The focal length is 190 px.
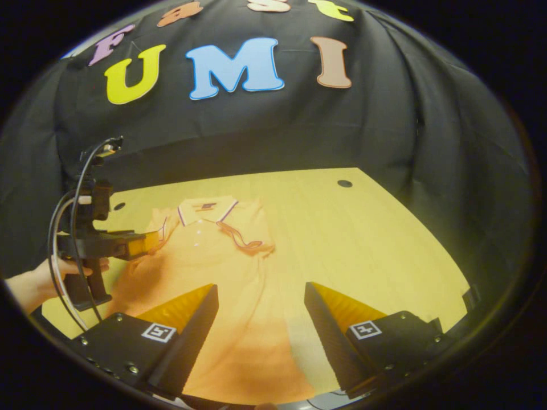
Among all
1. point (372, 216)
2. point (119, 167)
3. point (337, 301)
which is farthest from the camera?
point (119, 167)

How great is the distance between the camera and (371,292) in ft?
0.89

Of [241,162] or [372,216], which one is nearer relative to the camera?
[372,216]

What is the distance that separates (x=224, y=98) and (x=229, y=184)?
14.17 inches

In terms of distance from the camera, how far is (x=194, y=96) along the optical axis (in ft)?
1.66

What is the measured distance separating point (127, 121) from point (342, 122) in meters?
0.85

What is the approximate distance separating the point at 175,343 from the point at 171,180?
743mm

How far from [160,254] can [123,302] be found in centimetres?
15.5

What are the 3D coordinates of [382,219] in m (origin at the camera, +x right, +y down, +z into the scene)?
(0.297, 0.039, 0.442)

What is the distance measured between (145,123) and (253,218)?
60.4 centimetres

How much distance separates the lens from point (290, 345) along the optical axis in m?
0.20

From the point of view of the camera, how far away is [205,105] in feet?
1.76

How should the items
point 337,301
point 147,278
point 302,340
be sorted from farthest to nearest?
point 147,278 → point 302,340 → point 337,301

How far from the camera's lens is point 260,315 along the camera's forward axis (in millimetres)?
245

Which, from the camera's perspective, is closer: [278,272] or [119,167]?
[278,272]

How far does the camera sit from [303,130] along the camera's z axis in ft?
2.07

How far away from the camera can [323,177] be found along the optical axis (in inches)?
25.73

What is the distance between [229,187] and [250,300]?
17.11 inches

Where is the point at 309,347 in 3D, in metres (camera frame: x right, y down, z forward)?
(0.060, 0.237, 0.194)

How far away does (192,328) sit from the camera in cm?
7.2

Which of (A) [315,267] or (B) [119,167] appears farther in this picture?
(B) [119,167]

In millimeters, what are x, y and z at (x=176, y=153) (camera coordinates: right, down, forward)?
(-364, -232, 617)

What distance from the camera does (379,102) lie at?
0.54 metres
